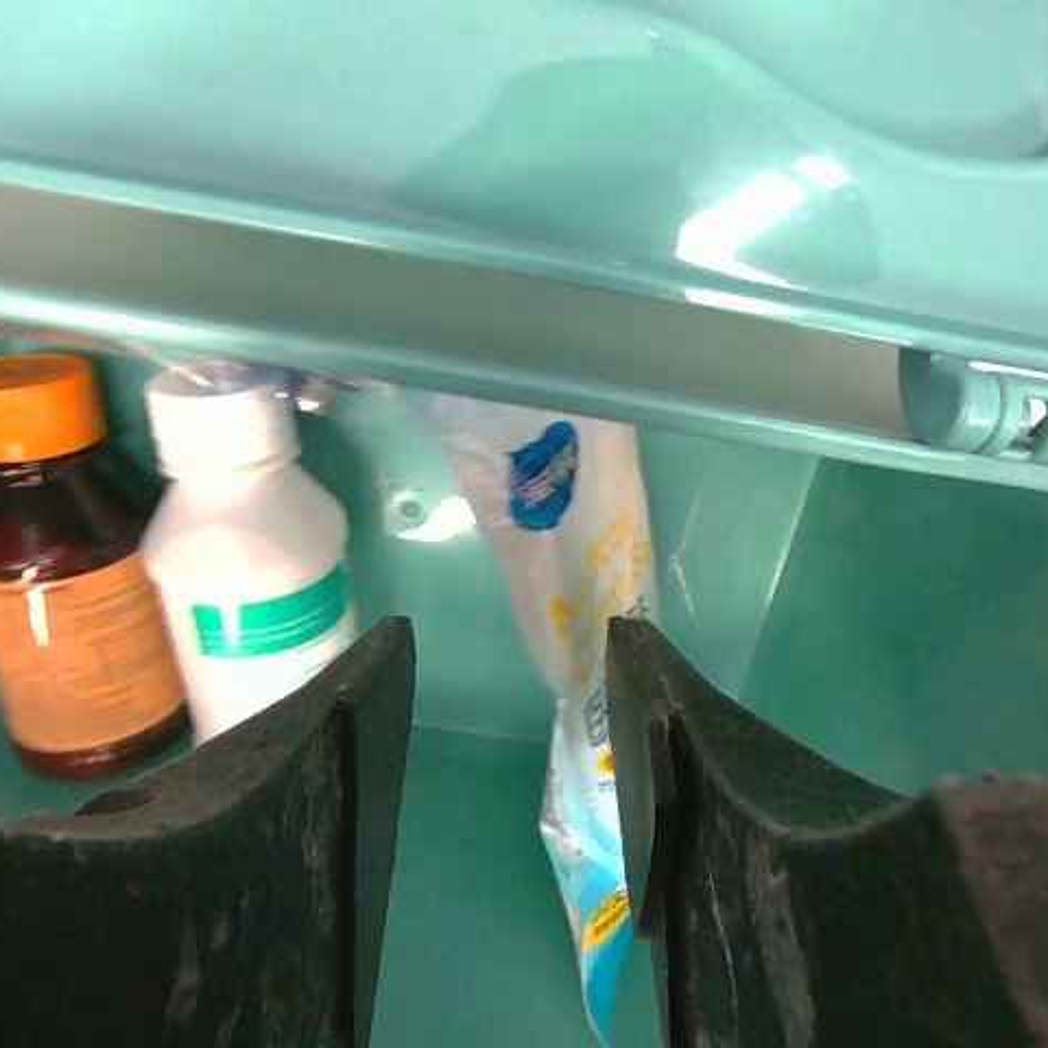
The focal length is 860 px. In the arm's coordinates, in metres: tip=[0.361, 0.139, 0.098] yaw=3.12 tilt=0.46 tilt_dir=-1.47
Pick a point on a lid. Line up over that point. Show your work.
Lid: at (14, 409)
Spot straight below the gripper: (521, 567)
Gap right in the picture ~ -0.108 m
Gap up in the picture ~ 0.027 m
Picture right, in the arm's axes = (cos(yaw), sin(yaw)) = (cos(3.12), sin(3.12)) = (-1.000, 0.022)
Picture up, in the arm's axes = (-sin(yaw), cos(yaw)) = (-0.022, -1.000)
Move = gap right * picture right + gap up * picture up = -0.108 * (-1.000, 0.022) + 0.027 * (-0.022, -1.000) = (0.107, -0.029) m
Goal = tip + move = (0.361, 0.139) + (0.107, -0.029) = (0.468, 0.110) m
Distance to move = sqrt(0.107**2 + (-0.029)**2) = 0.111 m
Lined up already (within 0.02 m)? 0.111 >= 0.02, so no
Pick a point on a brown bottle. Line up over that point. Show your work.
Brown bottle: at (44, 536)
Spot straight below the gripper: (521, 567)
Gap right in the picture ~ -0.106 m
Gap up in the picture ~ -0.001 m
Picture right, in the arm's axes = (cos(yaw), sin(yaw)) = (cos(3.12), sin(3.12)) = (-1.000, 0.022)
Picture up, in the arm's axes = (-sin(yaw), cos(yaw)) = (-0.022, -1.000)
Move = gap right * picture right + gap up * picture up = -0.106 * (-1.000, 0.022) + (-0.001) * (-0.022, -1.000) = (0.106, -0.001) m
Goal = tip + move = (0.361, 0.139) + (0.106, -0.001) = (0.467, 0.138) m
Distance to move = sqrt(0.106**2 + (-0.001)**2) = 0.106 m
Lined up already (within 0.02 m)? 0.106 >= 0.02, so no
